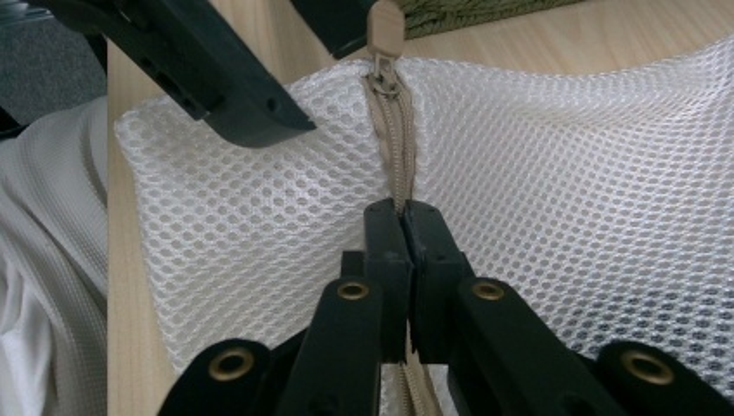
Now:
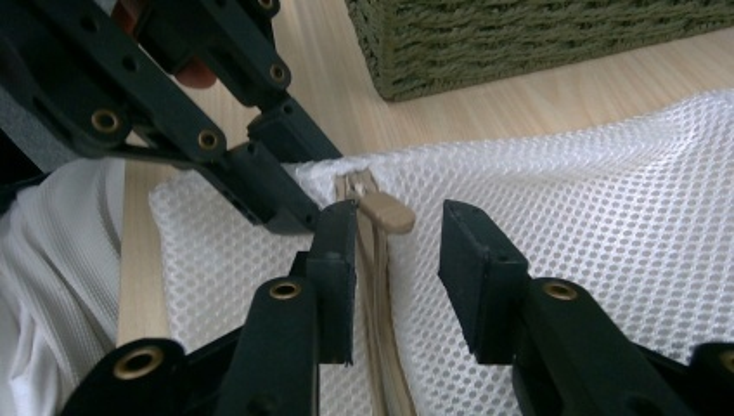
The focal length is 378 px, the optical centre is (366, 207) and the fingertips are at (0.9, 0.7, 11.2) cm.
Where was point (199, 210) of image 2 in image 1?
[181, 144]
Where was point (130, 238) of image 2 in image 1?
[117, 186]
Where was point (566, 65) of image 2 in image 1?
[590, 0]
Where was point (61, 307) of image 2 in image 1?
[50, 264]
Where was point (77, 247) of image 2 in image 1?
[62, 201]
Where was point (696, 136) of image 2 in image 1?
[729, 83]
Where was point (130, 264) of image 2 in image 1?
[118, 213]
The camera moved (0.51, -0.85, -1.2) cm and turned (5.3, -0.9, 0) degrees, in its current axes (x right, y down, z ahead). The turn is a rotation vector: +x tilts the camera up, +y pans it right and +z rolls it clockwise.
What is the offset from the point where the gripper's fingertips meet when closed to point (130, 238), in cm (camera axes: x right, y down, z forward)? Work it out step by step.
Match in image 1: (117, 186)
Lens distortion: small
Corrected for the turn = (117, 186) rotated by (-5.3, 0.9, 0) degrees = (126, 221)
Parallax in y = 221 - 238 = -17 px
Pixels from centre = 221 - 207 = 14 px
Depth = (focal length * move down - pixels from centre * move ahead) / parallax = (378 * (-0.85) - 14 * (-1.2)) / (-17) = (-321.3 - (-16.8)) / (-17) = -304.5 / (-17) = 17.9 cm
Right of the camera = (x - centre x) * depth / focal length = (130 - 366) * 17.9 / 378 = -11.2 cm
Down from the camera = (y - centre y) * depth / focal length = (238 - 207) * 17.9 / 378 = 1.5 cm
Offset = (right, down, depth) - fingertips = (-11.2, 1.5, 17.9) - (0.9, 0.7, 11.2) = (-12.1, 0.8, 6.7) cm
Is that point where the fingertips would close? no
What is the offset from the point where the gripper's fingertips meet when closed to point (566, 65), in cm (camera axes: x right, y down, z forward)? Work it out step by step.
Match in image 1: (590, 0)
Lens distortion: small
Corrected for the turn = (590, 0) rotated by (-5.3, 0.9, 0) degrees = (588, 42)
Parallax in y = 42 - 65 = -23 px
Pixels from centre = 42 - 207 = -165 px
Depth = (focal length * move down - pixels from centre * move ahead) / parallax = (378 * (-0.85) - (-165) * (-1.2)) / (-23) = (-321.3 - 198) / (-23) = -519.3 / (-23) = 22.6 cm
Right of the camera: about 12.1 cm
Down from the camera: about -8.6 cm
Offset = (right, down, depth) - fingertips = (12.1, -8.6, 22.6) - (0.9, 0.7, 11.2) = (11.2, -9.3, 11.4) cm
Is that point where the fingertips would close? no
